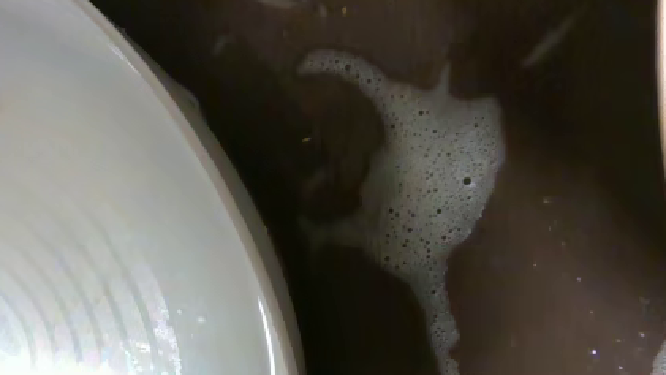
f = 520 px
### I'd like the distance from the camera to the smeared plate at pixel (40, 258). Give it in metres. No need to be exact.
Approximately 0.11 m

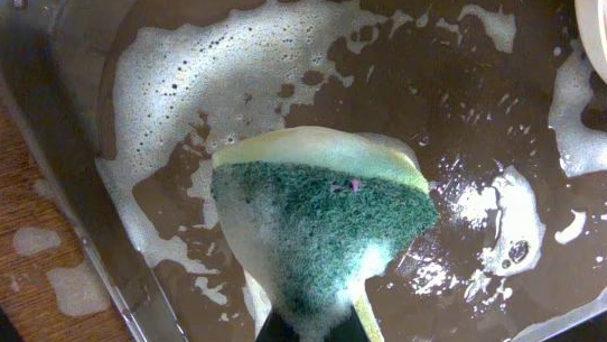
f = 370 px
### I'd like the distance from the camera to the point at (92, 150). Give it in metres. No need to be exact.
Approximately 0.15 m

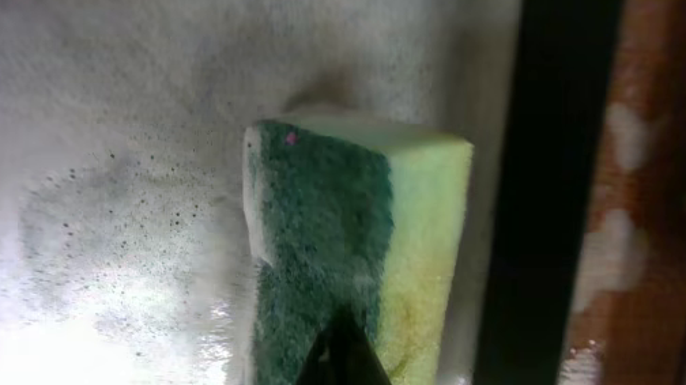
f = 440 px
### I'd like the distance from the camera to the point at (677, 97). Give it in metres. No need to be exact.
Approximately 0.13 m

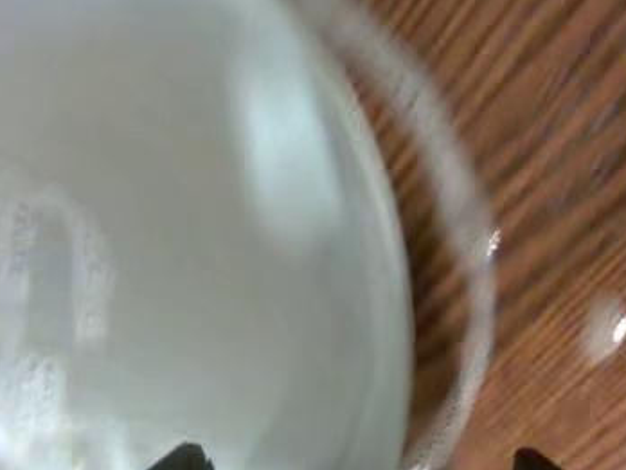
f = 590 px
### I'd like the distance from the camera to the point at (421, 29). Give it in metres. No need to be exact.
Approximately 0.10 m

